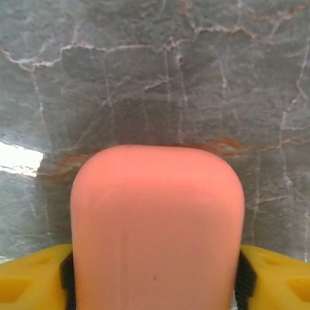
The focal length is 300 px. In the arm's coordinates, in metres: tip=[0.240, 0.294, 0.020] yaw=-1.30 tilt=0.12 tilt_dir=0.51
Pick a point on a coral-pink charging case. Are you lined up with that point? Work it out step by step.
Coral-pink charging case: pixel (157, 236)
Spot straight below the gripper: (158, 259)
Offset right in the picture ≈ 0.001 m
Offset up in the picture ≈ 0.019 m
Picture right, in the arm's axes = (cos(yaw), sin(yaw)) = (cos(-1.30), sin(-1.30)) = (0.267, -0.964)
Picture up, in the arm's axes = (-sin(yaw), cos(yaw)) = (0.964, 0.267)
Move = offset right × picture right + offset up × picture up = 0.001 × (0.267, -0.964) + 0.019 × (0.964, 0.267) = (0.019, 0.004) m
Goal = tip + move = (0.240, 0.294) + (0.019, 0.004) = (0.259, 0.298) m
Length of the move = √(0.019² + 0.004²) = 0.019 m
Lined up (within 0.02 m)? 0.019 < 0.02, so yes
